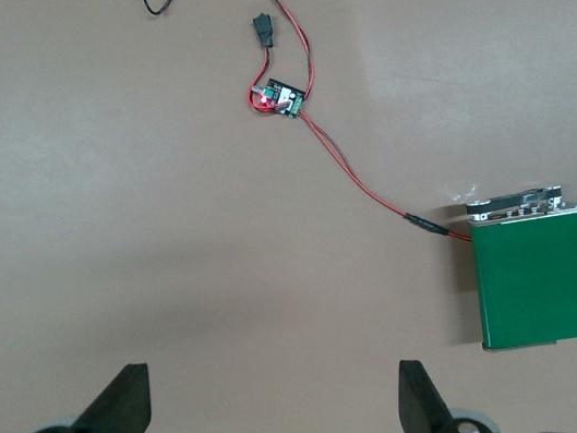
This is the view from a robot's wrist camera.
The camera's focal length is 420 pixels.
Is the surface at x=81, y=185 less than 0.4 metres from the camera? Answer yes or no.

no

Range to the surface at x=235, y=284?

570 millimetres

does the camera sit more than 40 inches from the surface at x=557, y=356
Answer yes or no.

no

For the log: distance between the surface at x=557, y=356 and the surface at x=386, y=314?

240 millimetres

